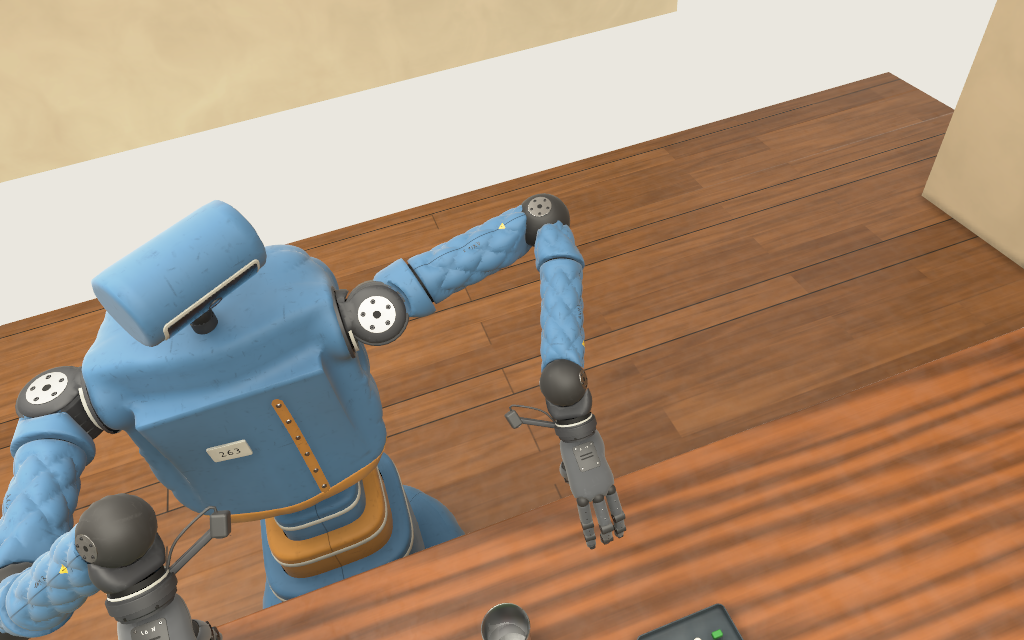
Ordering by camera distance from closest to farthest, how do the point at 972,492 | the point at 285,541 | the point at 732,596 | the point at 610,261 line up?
the point at 732,596
the point at 972,492
the point at 285,541
the point at 610,261

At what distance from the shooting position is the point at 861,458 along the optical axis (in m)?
1.252

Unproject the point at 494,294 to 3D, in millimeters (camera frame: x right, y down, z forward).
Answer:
(-71, -104, 2815)

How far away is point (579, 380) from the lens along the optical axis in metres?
1.028

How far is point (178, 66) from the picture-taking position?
3772 mm

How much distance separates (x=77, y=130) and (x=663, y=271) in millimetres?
3291

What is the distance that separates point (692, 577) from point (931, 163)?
2.803 metres

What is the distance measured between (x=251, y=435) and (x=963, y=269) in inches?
104.72

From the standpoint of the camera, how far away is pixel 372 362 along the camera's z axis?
261.9 cm

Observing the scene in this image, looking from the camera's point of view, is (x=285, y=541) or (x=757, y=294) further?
(x=757, y=294)

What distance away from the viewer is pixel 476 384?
249.1 cm

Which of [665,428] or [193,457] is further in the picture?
[665,428]

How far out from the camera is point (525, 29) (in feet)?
14.063

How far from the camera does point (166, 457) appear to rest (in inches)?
44.43

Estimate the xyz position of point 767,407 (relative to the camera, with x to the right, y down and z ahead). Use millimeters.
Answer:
(849, 291, 2296)

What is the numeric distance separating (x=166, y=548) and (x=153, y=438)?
4.278 ft

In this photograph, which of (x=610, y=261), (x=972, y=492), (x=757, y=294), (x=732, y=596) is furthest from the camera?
(x=610, y=261)

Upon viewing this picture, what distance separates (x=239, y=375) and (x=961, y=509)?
47.56 inches

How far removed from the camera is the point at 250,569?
2076 mm

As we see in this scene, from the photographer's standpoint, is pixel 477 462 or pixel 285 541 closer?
pixel 285 541

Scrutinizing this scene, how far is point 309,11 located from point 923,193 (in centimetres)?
321.9

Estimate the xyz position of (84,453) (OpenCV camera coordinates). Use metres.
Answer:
(-0.636, 0.199, 1.027)

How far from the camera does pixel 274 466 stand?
121.9 cm
